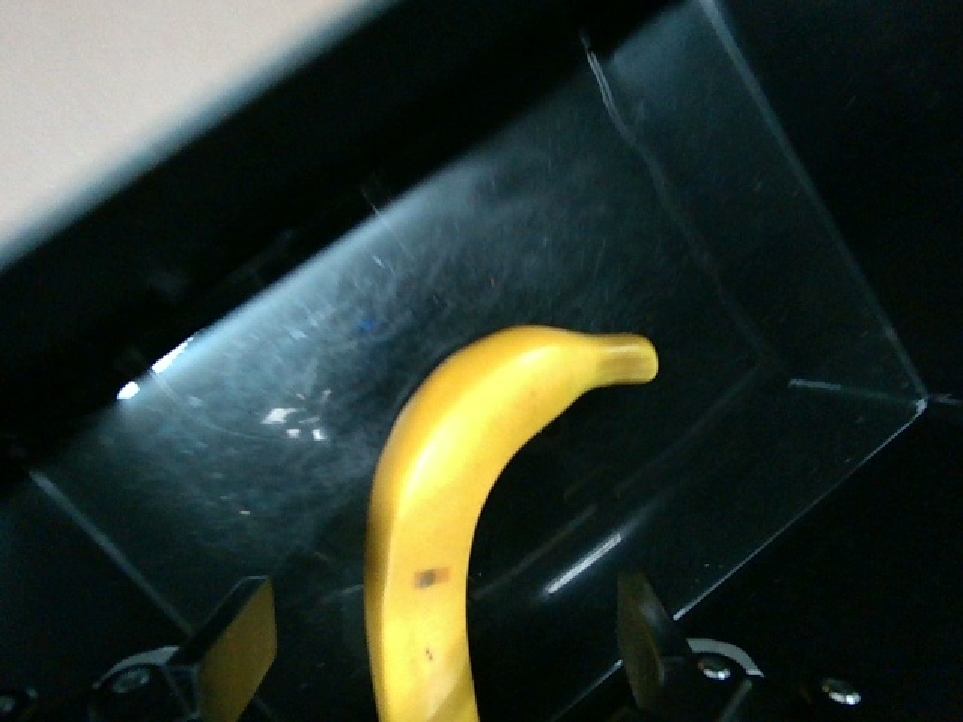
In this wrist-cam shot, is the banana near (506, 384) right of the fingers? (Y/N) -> Y.
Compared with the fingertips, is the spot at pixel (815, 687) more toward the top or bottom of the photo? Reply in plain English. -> The spot at pixel (815, 687) is closer to the bottom edge than the fingertips.
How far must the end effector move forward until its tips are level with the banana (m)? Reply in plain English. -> 0.031 metres.
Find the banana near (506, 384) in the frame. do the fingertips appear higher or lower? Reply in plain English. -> In the frame, the fingertips appear lower than the banana near (506, 384).
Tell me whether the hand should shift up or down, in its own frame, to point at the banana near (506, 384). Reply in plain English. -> It's up.
